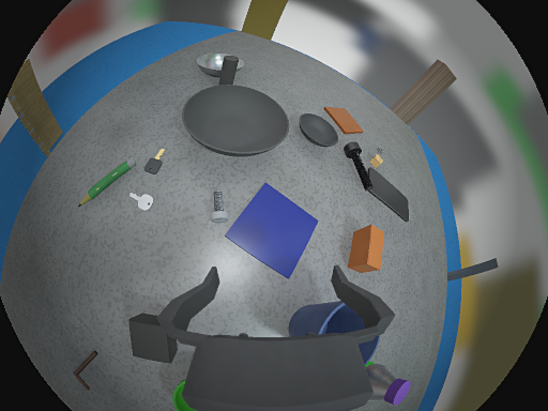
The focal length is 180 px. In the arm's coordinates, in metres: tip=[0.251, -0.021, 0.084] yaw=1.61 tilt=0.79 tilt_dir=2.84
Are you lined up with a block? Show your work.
Block: pixel (366, 249)
Spot straight below the gripper: (255, 277)
Gap right in the picture ≈ 0.156 m
Gap up in the picture ≈ 0.032 m
Picture right, in the arm's axes = (cos(yaw), sin(yaw)) = (cos(1.61), sin(1.61)) = (-0.039, 0.999)
Picture up, in the arm's axes = (-sin(yaw), cos(yaw)) = (-0.999, -0.039)
Move = gap right × picture right + gap up × picture up = 0.156 × (-0.039, 0.999) + 0.032 × (-0.999, -0.039) = (-0.038, 0.155) m
Goal = tip + move = (0.251, -0.021) + (-0.038, 0.155) = (0.213, 0.134) m
Distance to move = √((-0.038)² + 0.155²) = 0.160 m
Lined up (within 0.02 m)? 0.160 ≥ 0.02, so no
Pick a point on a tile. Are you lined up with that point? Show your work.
Tile: pixel (273, 230)
Spot straight below the gripper: (255, 277)
Gap right in the picture ≈ 0.022 m
Gap up in the picture ≈ 0.063 m
Picture right, in the arm's axes = (cos(yaw), sin(yaw)) = (cos(1.61), sin(1.61)) = (-0.039, 0.999)
Picture up, in the arm's axes = (-sin(yaw), cos(yaw)) = (-0.999, -0.039)
Move = gap right × picture right + gap up × picture up = 0.022 × (-0.039, 0.999) + 0.063 × (-0.999, -0.039) = (-0.064, 0.020) m
Goal = tip + move = (0.251, -0.021) + (-0.064, 0.020) = (0.187, -0.001) m
Distance to move = √((-0.064)² + 0.020²) = 0.067 m
Lined up (within 0.02 m)? 0.067 ≥ 0.02, so no
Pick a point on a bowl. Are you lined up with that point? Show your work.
Bowl: pixel (234, 120)
Spot straight below the gripper: (255, 277)
Gap right in the picture ≈ -0.051 m
Gap up in the picture ≈ 0.260 m
Picture right, in the arm's axes = (cos(yaw), sin(yaw)) = (cos(1.61), sin(1.61)) = (-0.039, 0.999)
Picture up, in the arm's axes = (-sin(yaw), cos(yaw)) = (-0.999, -0.039)
Move = gap right × picture right + gap up × picture up = -0.051 × (-0.039, 0.999) + 0.260 × (-0.999, -0.039) = (-0.258, -0.061) m
Goal = tip + move = (0.251, -0.021) + (-0.258, -0.061) = (-0.007, -0.082) m
Distance to move = √((-0.258)² + (-0.061)²) = 0.265 m
Lined up (within 0.02 m)? 0.265 ≥ 0.02, so no
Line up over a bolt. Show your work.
Bolt: pixel (218, 214)
Spot straight below the gripper: (255, 277)
Gap right in the picture ≈ -0.051 m
Gap up in the picture ≈ 0.071 m
Picture right, in the arm's axes = (cos(yaw), sin(yaw)) = (cos(1.61), sin(1.61)) = (-0.039, 0.999)
Picture up, in the arm's axes = (-sin(yaw), cos(yaw)) = (-0.999, -0.039)
Move = gap right × picture right + gap up × picture up = -0.051 × (-0.039, 0.999) + 0.071 × (-0.999, -0.039) = (-0.069, -0.054) m
Goal = tip + move = (0.251, -0.021) + (-0.069, -0.054) = (0.182, -0.075) m
Distance to move = √((-0.069)² + (-0.054)²) = 0.088 m
Lined up already (within 0.02 m)? 0.088 ≥ 0.02, so no
